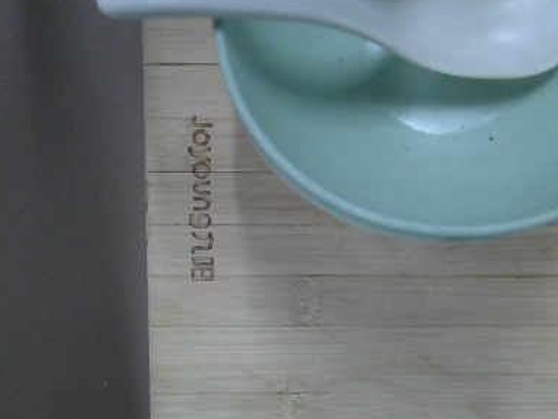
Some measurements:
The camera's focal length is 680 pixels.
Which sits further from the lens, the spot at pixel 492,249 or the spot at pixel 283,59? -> the spot at pixel 492,249
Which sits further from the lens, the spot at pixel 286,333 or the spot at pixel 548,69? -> the spot at pixel 286,333
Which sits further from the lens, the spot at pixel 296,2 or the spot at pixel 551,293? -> the spot at pixel 551,293
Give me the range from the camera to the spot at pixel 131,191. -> 30.4 cm
